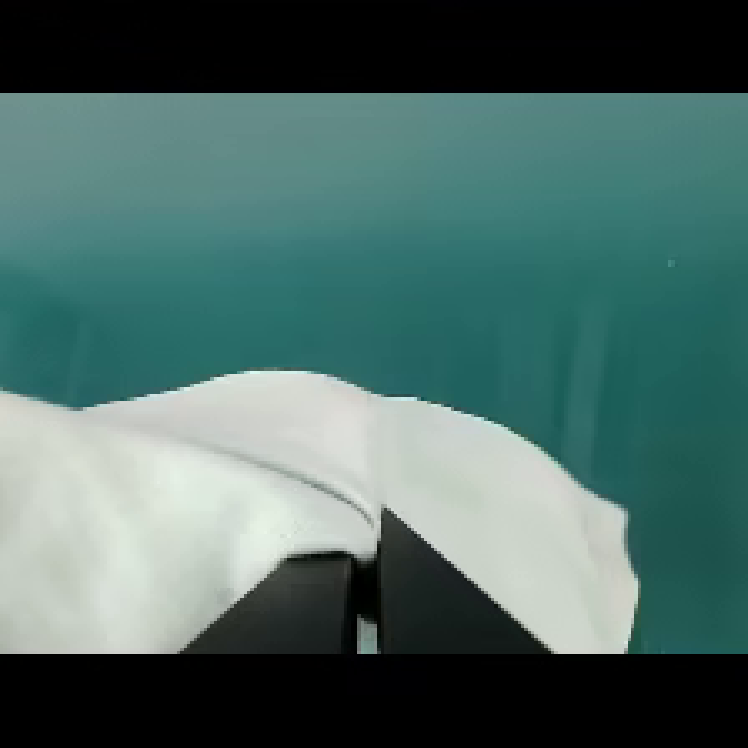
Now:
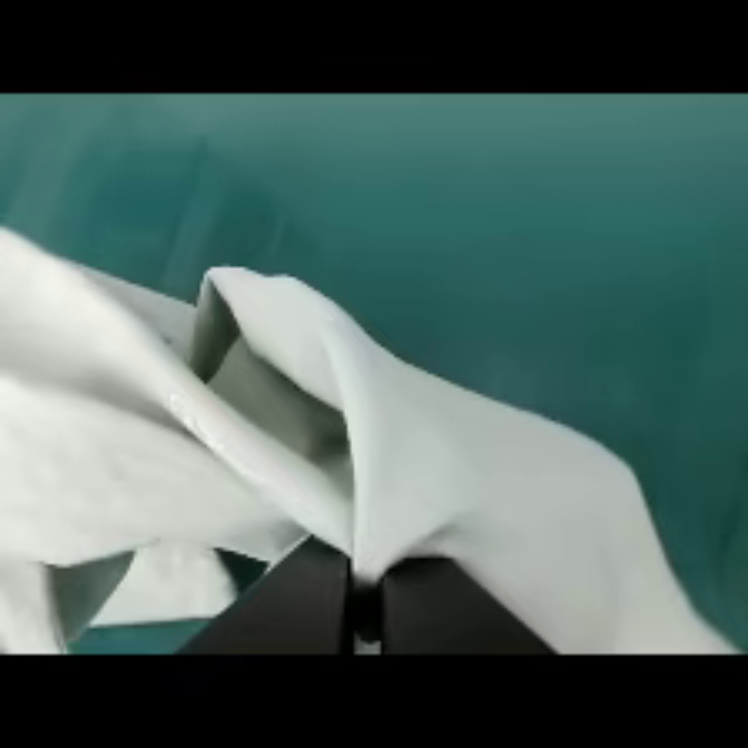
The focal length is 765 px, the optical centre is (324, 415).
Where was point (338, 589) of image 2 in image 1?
on the gripper
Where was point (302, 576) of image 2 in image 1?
on the gripper
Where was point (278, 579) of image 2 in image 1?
on the gripper
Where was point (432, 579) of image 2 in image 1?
on the gripper
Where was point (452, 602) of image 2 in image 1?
on the gripper
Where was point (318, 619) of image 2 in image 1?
on the gripper
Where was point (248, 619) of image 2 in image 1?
on the gripper
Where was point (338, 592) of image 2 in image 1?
on the gripper
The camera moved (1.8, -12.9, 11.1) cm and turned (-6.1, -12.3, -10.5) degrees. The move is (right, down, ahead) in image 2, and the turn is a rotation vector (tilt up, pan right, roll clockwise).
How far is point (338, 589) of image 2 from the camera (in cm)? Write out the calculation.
In image 1: it moves with the camera, so can't triangulate
Estimated depth ~ 12.6 cm
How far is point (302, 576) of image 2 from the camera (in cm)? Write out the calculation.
In image 1: it moves with the camera, so can't triangulate
Estimated depth ~ 12.9 cm
